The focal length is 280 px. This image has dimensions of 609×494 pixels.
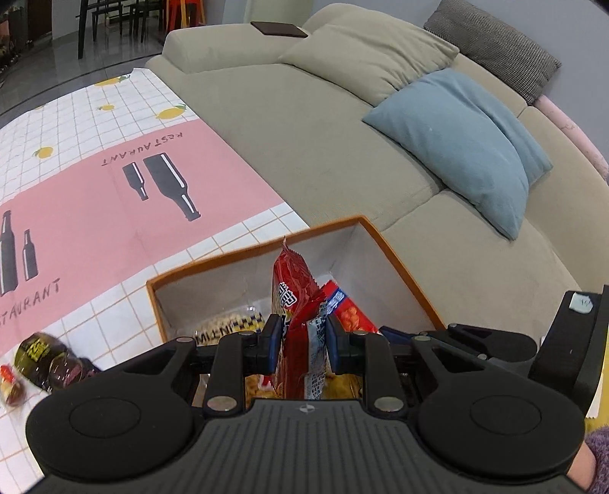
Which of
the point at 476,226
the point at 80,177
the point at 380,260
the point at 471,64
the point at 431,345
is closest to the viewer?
the point at 431,345

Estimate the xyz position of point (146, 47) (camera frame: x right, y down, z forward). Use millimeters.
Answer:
(-1522, -1963, 1830)

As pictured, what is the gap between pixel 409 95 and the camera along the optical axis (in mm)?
561

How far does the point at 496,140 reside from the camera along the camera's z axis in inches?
19.93

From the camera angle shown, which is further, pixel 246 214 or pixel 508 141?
pixel 508 141

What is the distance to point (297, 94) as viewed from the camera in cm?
63.5

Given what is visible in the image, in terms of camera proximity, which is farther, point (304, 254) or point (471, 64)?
point (471, 64)

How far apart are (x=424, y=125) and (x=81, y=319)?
26.72 inches

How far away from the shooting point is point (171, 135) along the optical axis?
1.495ft

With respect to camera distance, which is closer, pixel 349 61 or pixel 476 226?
pixel 476 226

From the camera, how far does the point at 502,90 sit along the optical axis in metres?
0.61

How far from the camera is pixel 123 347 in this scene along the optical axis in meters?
0.25

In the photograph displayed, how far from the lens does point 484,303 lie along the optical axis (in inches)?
15.24

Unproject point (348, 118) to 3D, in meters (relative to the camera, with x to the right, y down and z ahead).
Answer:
(0.097, -0.315, 0.603)

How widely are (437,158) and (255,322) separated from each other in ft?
1.59

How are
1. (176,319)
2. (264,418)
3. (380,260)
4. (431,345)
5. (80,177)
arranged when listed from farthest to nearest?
(80,177), (380,260), (176,319), (431,345), (264,418)

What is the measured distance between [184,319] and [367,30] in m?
0.92

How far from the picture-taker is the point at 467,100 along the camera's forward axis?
1.846 ft

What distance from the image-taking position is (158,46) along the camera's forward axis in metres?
1.88

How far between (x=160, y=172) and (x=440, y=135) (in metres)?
0.54

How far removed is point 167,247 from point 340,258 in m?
0.22

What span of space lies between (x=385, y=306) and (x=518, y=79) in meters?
0.89

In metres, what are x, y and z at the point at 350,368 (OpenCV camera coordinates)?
(0.016, 0.042, 0.097)
